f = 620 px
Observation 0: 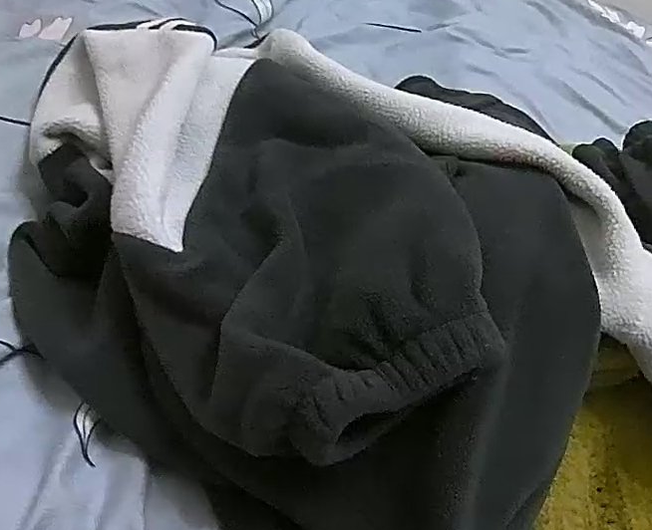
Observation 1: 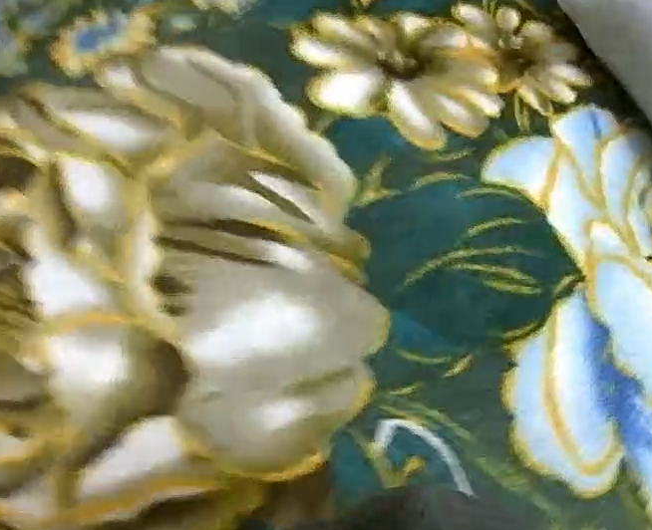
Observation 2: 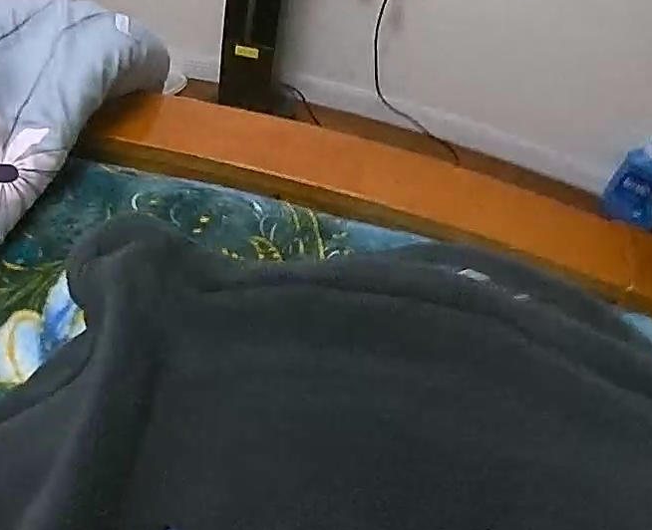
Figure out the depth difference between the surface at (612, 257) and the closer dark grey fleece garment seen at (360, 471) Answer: 18 in
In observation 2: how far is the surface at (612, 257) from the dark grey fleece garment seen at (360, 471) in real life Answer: 22 in
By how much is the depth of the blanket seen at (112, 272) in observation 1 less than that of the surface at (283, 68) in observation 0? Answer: 3 in
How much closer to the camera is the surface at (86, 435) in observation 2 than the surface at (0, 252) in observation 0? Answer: 6 in
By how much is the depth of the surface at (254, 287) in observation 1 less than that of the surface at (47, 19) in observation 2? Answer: 14 in
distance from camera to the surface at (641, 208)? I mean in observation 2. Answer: 63 in
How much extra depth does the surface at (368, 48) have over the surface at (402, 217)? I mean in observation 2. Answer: 39 in
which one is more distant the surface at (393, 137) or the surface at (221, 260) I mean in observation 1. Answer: the surface at (393, 137)
